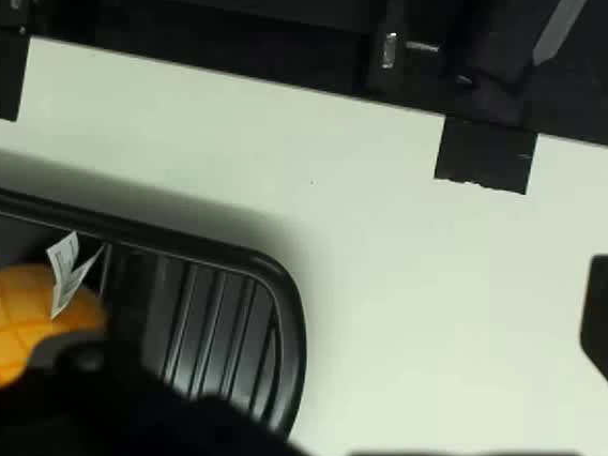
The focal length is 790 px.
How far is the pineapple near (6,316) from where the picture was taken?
It's about 39.1 centimetres away.
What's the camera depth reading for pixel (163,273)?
About 45.6 centimetres from the camera.
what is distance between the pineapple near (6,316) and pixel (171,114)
Just about 14.5 centimetres.
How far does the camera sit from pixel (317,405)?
Maybe 47.8 centimetres.
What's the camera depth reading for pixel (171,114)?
Somewhere near 44.6 centimetres.
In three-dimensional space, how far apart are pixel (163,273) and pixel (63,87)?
approx 12.4 centimetres
